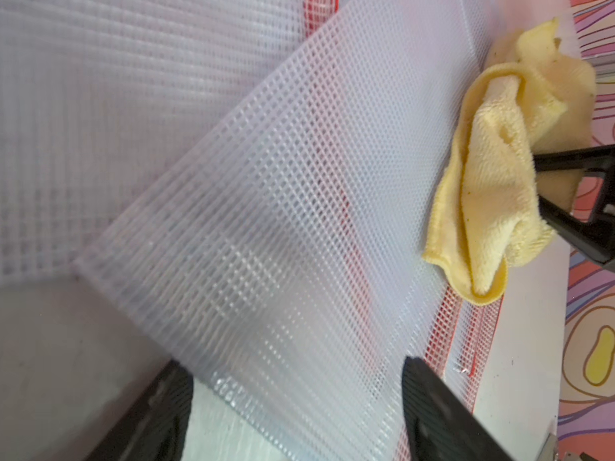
Operator: is the crumpled yellow cloth seen at (497, 184) more right than the gripper fingers
(yes/no)
Robot: yes
Operator: Which way, and how far, should the hand shift sideways to be centered on the top document bag seen at (279, 213)? Measure in centimeters.
Robot: left: 0.4 cm
Operator: I'd like to know the vertical offset, gripper frame, from my fingers' line to the crumpled yellow cloth seen at (497, 184). Measure in centimeters.
Robot: up: 0.3 cm
Operator: If the gripper moves 5 cm in the direction it points, is it still short of the crumpled yellow cloth seen at (497, 184), or not? (yes/no)
Robot: yes
